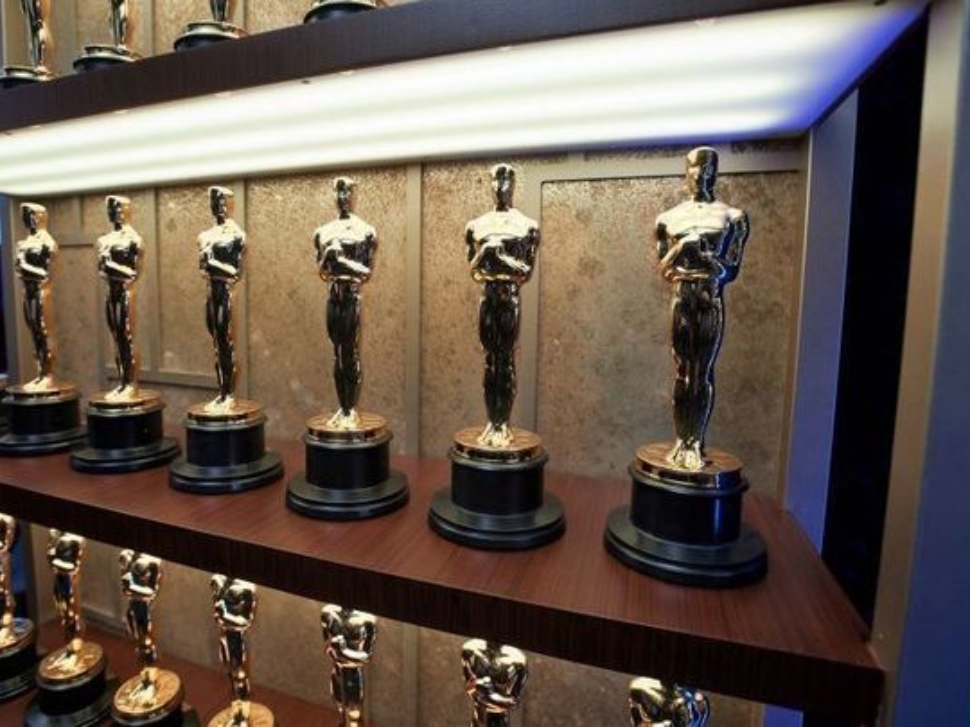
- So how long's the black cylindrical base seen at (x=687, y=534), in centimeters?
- approximately 12.8 cm
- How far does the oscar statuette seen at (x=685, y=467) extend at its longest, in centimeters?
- approximately 34.6 cm
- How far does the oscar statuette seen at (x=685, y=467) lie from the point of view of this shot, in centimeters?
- approximately 53.3 cm
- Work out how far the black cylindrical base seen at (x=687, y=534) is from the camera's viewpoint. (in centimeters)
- approximately 53.0 cm
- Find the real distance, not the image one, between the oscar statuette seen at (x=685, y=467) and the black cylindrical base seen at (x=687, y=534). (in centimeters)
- approximately 5.3 cm
